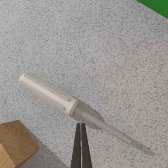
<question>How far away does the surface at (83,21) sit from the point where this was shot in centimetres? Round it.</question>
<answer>Approx. 18cm.</answer>
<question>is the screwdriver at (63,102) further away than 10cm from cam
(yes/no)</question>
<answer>Yes.</answer>
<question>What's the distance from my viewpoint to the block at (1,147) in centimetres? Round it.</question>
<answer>Approx. 13cm.</answer>
